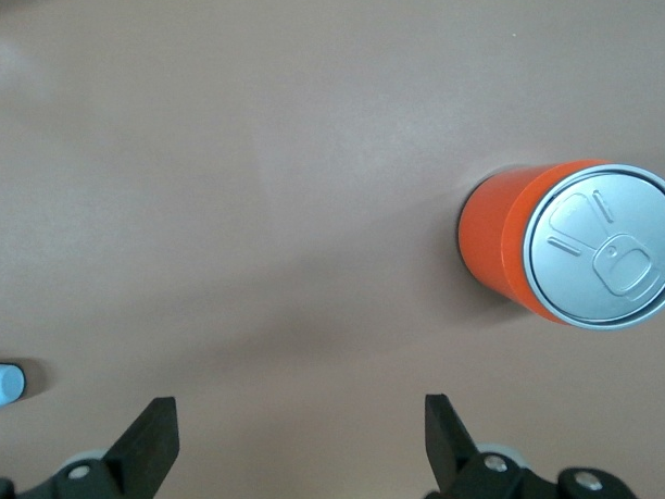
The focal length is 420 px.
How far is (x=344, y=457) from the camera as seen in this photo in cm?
66.6

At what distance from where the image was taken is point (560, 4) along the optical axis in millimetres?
563

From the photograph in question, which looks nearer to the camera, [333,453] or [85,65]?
[85,65]

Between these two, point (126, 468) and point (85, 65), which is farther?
point (85, 65)

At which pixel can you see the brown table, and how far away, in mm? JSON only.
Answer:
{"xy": [251, 181], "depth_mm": 605}

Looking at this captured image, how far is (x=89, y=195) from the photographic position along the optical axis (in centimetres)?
61.2

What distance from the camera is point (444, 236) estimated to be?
24.11 inches

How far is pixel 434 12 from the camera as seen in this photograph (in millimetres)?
568

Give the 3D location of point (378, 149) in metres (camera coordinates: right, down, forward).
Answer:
(0.065, -0.142, 0.596)

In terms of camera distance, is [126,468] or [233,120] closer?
[126,468]

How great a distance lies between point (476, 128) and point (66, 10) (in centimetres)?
59.4

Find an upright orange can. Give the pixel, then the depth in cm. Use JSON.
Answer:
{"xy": [572, 247], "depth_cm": 41.5}

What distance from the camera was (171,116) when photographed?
0.594 meters

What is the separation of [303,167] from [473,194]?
0.803 ft

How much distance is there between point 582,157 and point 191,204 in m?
0.564

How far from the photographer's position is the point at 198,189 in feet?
1.996

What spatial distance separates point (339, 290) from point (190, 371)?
26.4 cm

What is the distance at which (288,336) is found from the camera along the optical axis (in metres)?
0.638

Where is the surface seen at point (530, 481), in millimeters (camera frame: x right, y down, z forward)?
(50, 58, 105)
